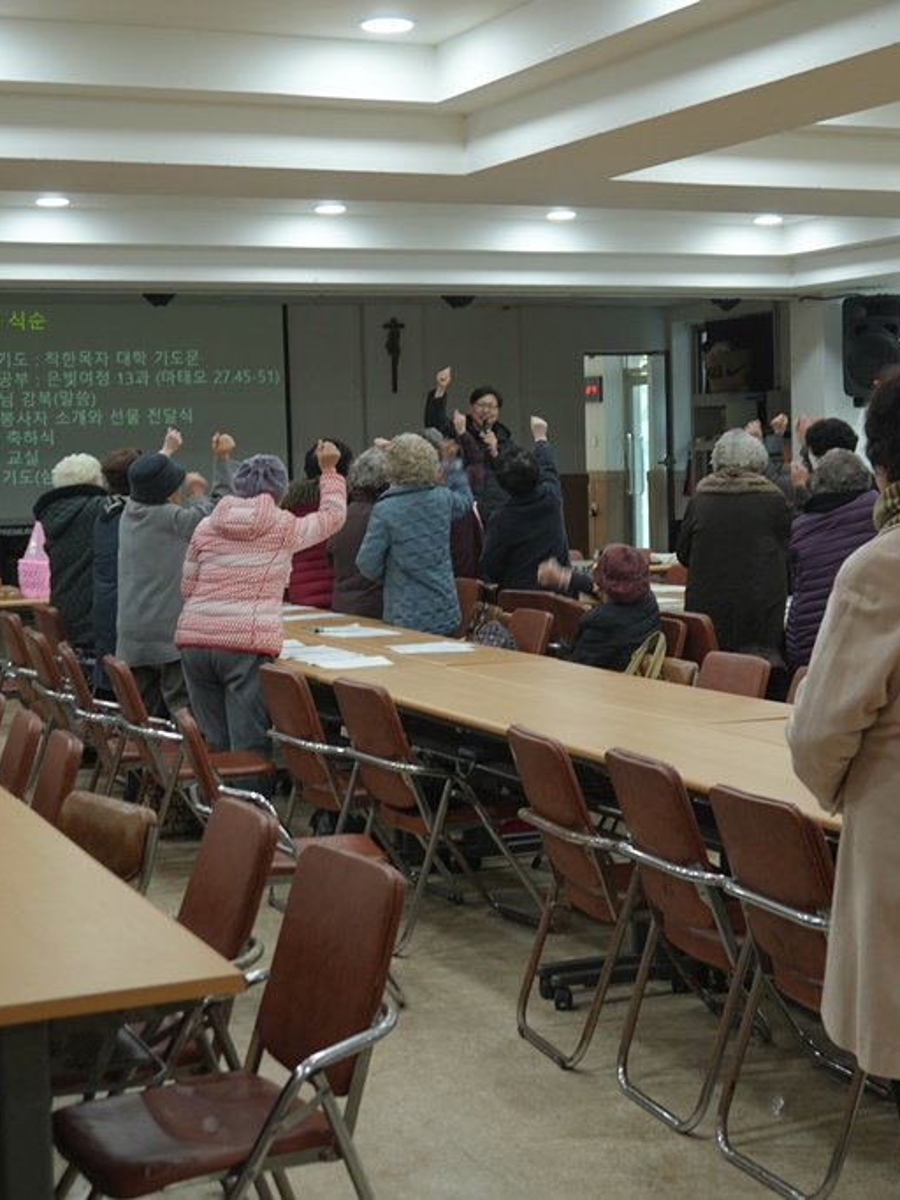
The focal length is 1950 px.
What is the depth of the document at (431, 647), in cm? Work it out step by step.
Edge pixels: (389, 649), (474, 645)
Real span: about 34.7 cm
Span in pixels = sqrt((474 - 389)^2 + (649 - 645)^2) = 85 px
Distance from the camera = focal length * real span / span in pixels = 1950 * 34.7 / 85 = 796.1 cm
